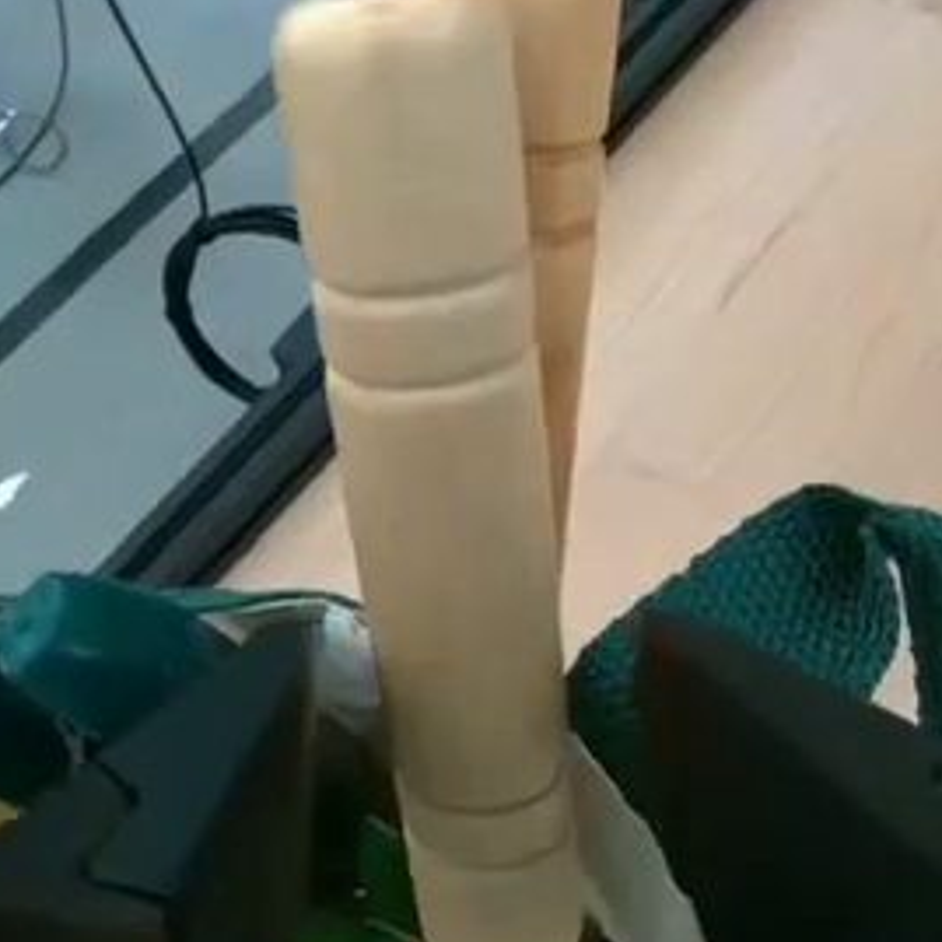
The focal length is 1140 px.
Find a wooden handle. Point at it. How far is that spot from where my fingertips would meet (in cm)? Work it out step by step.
Where the fingertips would meet: pixel (468, 650), depth ≈ 11.0 cm
Wooden handle: pixel (397, 85), depth ≈ 8.1 cm
Forward = object depth - fingertip depth = 8.1 - 11.0 = -2.9 cm
Right of the fingertips ≈ -0.8 cm
Down from the fingertips ≈ -4.5 cm
Distance = sqrt(forward^2 + right^2 + down^2) = sqrt((-2.9)^2 + (-0.8)^2 + (-4.5)^2) = 5.4 cm
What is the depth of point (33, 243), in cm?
178.8
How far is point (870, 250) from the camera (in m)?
0.32
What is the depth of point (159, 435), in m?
1.49
